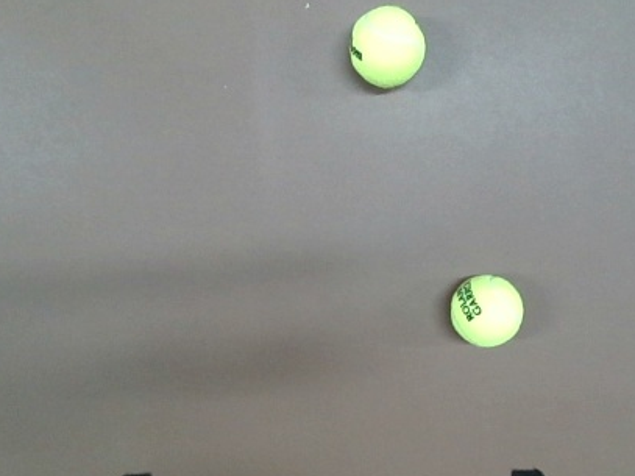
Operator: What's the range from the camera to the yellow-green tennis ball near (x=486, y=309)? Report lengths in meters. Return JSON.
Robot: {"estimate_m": 0.553}
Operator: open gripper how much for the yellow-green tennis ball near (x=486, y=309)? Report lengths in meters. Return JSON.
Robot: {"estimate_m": 0.066}
